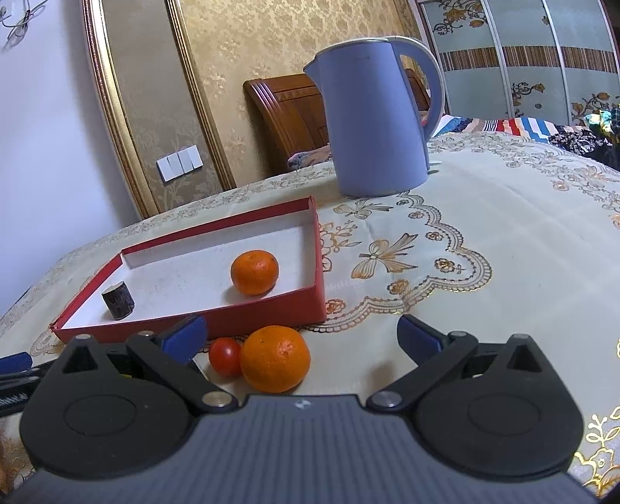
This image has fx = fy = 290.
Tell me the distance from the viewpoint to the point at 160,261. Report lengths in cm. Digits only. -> 39.6
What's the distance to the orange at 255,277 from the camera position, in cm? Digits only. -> 24.4
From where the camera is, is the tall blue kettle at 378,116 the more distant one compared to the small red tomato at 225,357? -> Yes
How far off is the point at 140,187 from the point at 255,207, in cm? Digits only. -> 65.2
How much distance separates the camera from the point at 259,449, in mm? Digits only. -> 42
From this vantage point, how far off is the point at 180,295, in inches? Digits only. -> 11.7
